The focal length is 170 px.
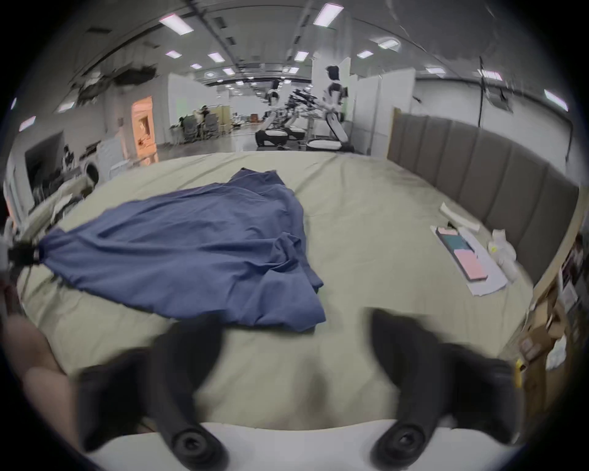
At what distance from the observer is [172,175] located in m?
0.601

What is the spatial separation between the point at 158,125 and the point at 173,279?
8267 mm

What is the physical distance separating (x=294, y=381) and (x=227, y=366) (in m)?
0.068

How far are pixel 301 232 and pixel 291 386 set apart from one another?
227 mm

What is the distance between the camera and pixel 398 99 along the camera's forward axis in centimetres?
185.2

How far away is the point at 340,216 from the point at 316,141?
8.004ft

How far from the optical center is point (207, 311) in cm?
15.7

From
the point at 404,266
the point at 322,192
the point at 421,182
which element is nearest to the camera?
the point at 404,266

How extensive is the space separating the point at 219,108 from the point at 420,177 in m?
8.199

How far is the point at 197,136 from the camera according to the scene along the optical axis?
5362mm

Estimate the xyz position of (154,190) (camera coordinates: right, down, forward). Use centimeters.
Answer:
(-49.0, -15.9, 47.3)

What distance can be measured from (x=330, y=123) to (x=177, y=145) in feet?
19.673

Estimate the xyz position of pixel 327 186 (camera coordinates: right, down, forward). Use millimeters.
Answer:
(97, -145, 499)

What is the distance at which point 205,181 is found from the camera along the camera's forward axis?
1.718 feet

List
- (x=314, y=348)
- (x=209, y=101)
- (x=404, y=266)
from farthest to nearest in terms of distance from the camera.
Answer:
1. (x=209, y=101)
2. (x=404, y=266)
3. (x=314, y=348)

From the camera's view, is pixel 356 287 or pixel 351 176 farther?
pixel 351 176

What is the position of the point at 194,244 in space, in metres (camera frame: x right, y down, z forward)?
(-0.166, 0.015, 0.261)

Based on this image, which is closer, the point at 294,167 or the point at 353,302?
the point at 353,302

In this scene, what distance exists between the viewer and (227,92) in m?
5.546

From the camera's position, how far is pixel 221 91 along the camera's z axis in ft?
17.891

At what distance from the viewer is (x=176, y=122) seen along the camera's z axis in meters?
5.045

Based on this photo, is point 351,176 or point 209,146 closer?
point 351,176

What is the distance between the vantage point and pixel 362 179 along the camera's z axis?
0.587 metres
